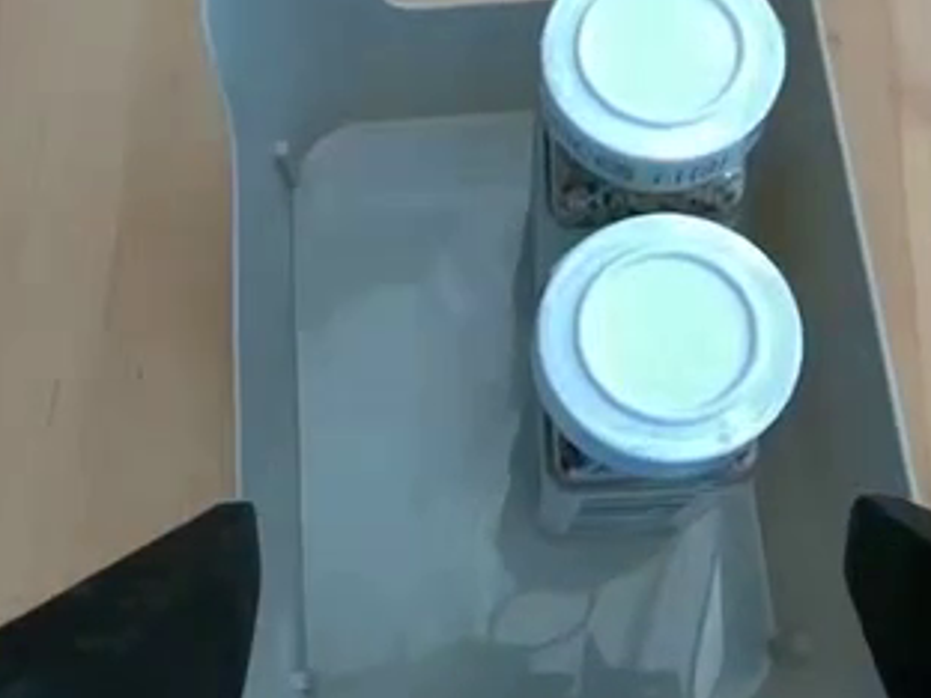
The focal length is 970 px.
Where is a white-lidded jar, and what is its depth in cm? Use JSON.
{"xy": [666, 43], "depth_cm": 17.7}
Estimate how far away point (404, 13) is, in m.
0.252
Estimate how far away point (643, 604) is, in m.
0.258
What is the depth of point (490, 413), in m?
0.273
